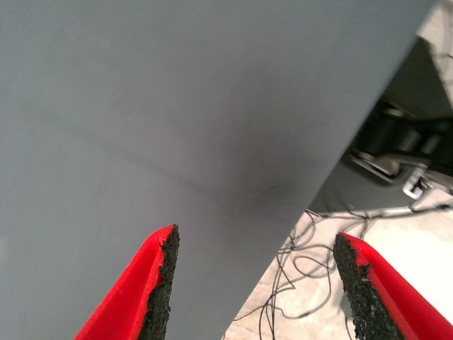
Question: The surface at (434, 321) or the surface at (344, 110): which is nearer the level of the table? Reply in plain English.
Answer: The one that's lower is the surface at (344, 110).

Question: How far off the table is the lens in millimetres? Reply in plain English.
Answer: The camera is 230 mm above the table.

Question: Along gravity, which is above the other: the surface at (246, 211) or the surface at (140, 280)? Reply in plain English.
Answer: Of the surface at (246, 211) and the surface at (140, 280), the surface at (140, 280) is higher.

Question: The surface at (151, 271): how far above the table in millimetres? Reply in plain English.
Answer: Measured up from the table, the surface at (151, 271) is at 164 mm.

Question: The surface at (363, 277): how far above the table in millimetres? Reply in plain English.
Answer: Relative to the table, the height of the surface at (363, 277) is 166 mm.

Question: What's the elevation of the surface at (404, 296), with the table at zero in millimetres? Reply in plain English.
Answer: Measured up from the table, the surface at (404, 296) is at 175 mm.

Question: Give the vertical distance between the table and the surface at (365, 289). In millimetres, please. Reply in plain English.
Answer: Measured up from the table, the surface at (365, 289) is at 168 mm.

